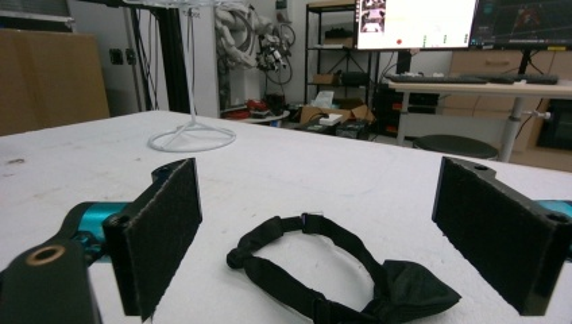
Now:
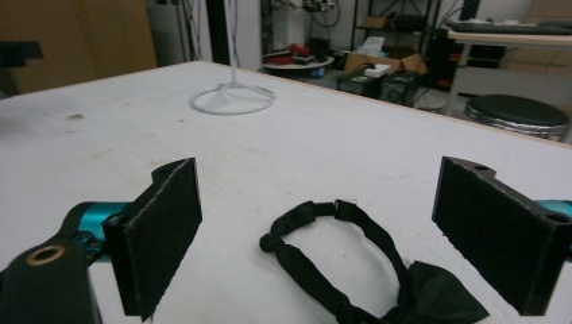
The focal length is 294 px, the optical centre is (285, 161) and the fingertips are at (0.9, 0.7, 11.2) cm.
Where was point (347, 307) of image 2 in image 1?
[323, 303]
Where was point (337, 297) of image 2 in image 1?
[313, 296]
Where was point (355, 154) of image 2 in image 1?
[317, 177]
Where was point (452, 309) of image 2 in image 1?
[426, 296]
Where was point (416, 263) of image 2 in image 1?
[386, 262]
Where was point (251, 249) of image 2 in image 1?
[218, 268]
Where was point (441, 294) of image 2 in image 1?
[414, 284]
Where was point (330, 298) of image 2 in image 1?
[305, 300]
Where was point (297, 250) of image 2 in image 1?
[267, 261]
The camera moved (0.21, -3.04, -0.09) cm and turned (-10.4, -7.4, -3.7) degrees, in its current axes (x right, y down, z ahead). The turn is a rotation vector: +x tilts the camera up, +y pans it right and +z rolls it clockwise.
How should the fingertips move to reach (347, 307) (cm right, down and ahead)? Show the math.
Match in image 1: (323, 303)
Lens distortion: small
Without the rotation = (323, 303) rotated by (10.4, 7.4, 3.7) degrees = (351, 247)
Disparity in y = 247 - 307 = -60 px
Pixels from centre = 247 - 161 = 86 px
Depth = (focal length * move down - pixels from centre * move ahead) / disparity = (294 * (-3.04) - 86 * (-0.09)) / (-60) = (-893.76 - (-7.74)) / (-60) = -886.02 / (-60) = 14.8 cm
Right of the camera = (x - centre x) * depth / focal length = (347 - 285) * 14.8 / 294 = 3.1 cm
Down from the camera = (y - centre y) * depth / focal length = (307 - 161) * 14.8 / 294 = 7.3 cm
From the fingertips = (right, down, depth) - fingertips = (3.1, 7.3, 14.8) - (0.9, 0.7, 11.2) = (2.2, 6.6, 3.6) cm
Between the fingers? no
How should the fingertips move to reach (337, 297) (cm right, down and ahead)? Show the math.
Match in image 1: (313, 296)
Lens distortion: small
Without the rotation = (313, 296) rotated by (10.4, 7.4, 3.7) degrees = (342, 240)
Disparity in y = 240 - 297 = -57 px
Pixels from centre = 240 - 161 = 79 px
Depth = (focal length * move down - pixels from centre * move ahead) / disparity = (294 * (-3.04) - 79 * (-0.09)) / (-57) = (-893.76 - (-7.11)) / (-57) = -886.65 / (-57) = 15.6 cm
Right of the camera = (x - centre x) * depth / focal length = (337 - 285) * 15.6 / 294 = 2.8 cm
Down from the camera = (y - centre y) * depth / focal length = (297 - 161) * 15.6 / 294 = 7.2 cm
From the fingertips = (right, down, depth) - fingertips = (2.8, 7.2, 15.6) - (0.9, 0.7, 11.2) = (1.9, 6.5, 4.4) cm
Between the fingers? no
